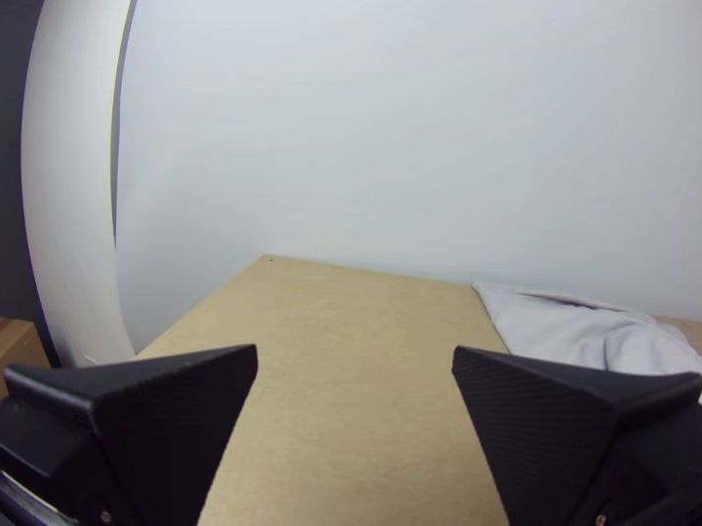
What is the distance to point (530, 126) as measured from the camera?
466 millimetres

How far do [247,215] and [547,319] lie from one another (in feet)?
1.728

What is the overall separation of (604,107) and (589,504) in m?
0.652

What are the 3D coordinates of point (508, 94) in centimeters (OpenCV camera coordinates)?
(25.4, -27.5, 45.5)

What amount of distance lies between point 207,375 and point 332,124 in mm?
504

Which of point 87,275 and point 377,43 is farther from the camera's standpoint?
point 87,275

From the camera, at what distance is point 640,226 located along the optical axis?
0.482 m

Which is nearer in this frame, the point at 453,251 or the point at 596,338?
the point at 596,338

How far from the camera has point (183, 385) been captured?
6.3 centimetres

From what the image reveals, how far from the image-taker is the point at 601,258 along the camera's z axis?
20.35 inches

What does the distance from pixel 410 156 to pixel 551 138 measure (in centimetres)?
24.9

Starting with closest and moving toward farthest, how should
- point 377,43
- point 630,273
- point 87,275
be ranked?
1. point 377,43
2. point 630,273
3. point 87,275

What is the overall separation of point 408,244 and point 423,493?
0.422 m

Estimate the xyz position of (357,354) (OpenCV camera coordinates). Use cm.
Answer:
(0.6, 9.4, 34.1)

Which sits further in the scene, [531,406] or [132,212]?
[132,212]

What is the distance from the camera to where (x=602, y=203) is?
485mm

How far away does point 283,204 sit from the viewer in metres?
0.563

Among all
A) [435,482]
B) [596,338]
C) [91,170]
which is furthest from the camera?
[91,170]

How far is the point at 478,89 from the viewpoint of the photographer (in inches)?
18.14

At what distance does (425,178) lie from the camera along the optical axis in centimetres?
52.2

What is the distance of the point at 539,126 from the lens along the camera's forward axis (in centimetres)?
46.4

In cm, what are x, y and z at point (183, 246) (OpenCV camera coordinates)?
(-33.4, -3.3, 61.7)

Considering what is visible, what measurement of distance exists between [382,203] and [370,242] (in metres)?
0.069
